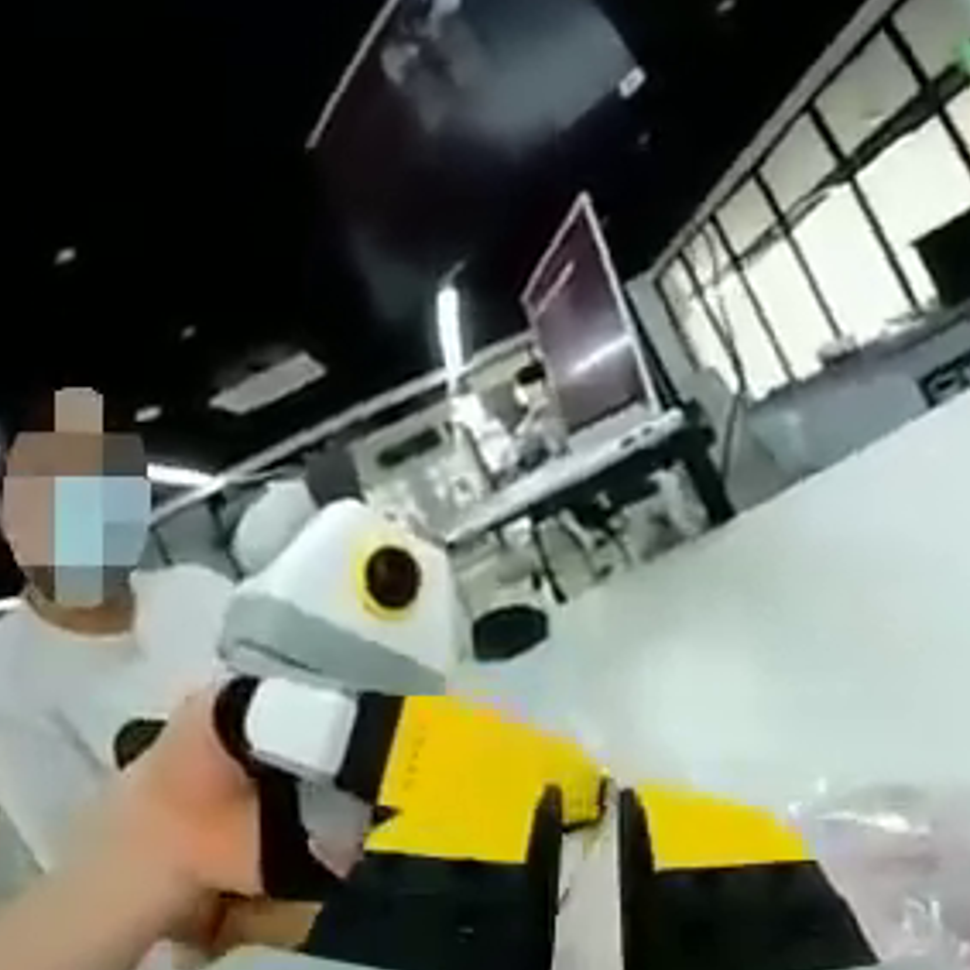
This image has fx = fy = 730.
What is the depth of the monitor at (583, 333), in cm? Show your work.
Real span ≈ 22.5 cm
Endpoints: (553, 242), (612, 417)
Span in the image = sqrt((612 - 553)^2 + (417 - 242)^2) = 185 px
Distance = focal length * real span / span in the image = 730 * 22.5 / 185 = 88.8 cm
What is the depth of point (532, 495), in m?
0.70
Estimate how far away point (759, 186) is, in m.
4.81
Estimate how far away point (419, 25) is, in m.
0.77
